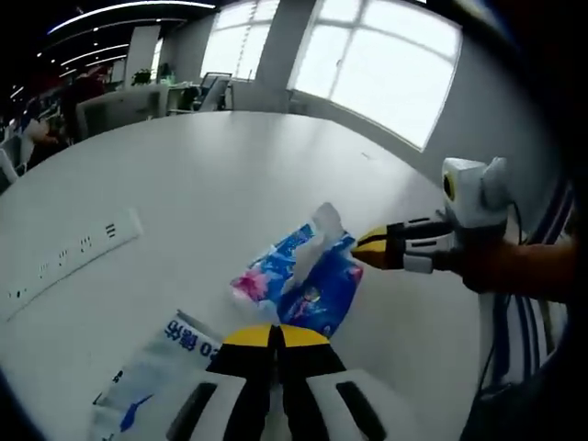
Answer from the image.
lens-to-point column 260, row 243 distance: 236 mm.
point column 150, row 361/point column 234, row 136 farther from lens: Point column 234, row 136.
farther of point column 366, row 94 and point column 171, row 262: Point column 366, row 94.
